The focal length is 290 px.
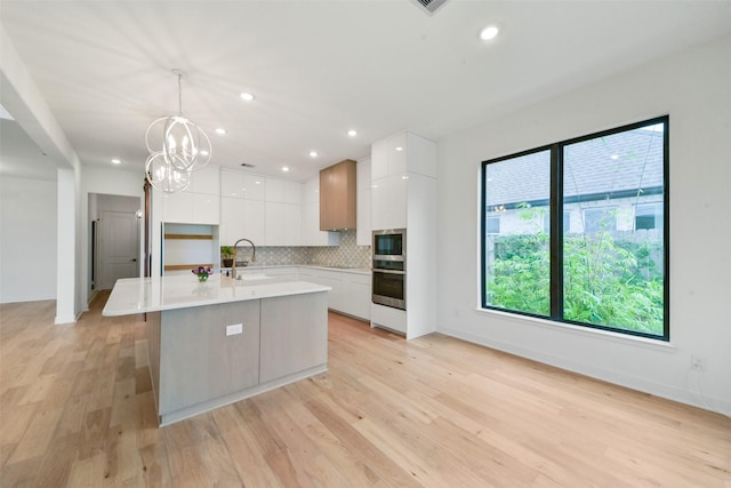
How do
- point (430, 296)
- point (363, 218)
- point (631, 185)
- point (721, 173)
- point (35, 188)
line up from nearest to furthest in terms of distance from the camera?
1. point (721, 173)
2. point (631, 185)
3. point (430, 296)
4. point (363, 218)
5. point (35, 188)

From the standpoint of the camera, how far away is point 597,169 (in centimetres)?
289

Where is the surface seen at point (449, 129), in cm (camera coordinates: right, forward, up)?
(113, 389, 154)

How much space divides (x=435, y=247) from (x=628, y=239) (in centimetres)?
211

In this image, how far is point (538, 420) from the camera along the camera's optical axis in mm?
2121

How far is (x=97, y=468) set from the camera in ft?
5.39

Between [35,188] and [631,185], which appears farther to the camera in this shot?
[35,188]

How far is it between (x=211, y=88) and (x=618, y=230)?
4.14m

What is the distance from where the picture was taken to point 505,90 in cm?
288

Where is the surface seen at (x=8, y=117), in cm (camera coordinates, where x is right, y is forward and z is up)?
(-423, 341, 150)

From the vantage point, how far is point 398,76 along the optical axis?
2615 millimetres

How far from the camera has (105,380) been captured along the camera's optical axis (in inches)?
107

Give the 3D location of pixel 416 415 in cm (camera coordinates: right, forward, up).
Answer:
(38, 217, -129)

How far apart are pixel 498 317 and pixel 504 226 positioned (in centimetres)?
112

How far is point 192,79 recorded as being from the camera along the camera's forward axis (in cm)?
262

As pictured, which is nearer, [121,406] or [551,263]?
[121,406]

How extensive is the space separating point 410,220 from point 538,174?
5.18 ft

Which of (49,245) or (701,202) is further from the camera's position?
(49,245)

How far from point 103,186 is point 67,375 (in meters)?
4.25

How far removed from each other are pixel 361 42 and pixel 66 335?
17.4 feet

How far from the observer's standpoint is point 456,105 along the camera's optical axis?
3.20m

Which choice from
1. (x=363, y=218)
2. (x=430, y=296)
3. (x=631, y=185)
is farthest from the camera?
(x=363, y=218)

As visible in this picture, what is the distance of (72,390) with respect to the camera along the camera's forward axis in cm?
250
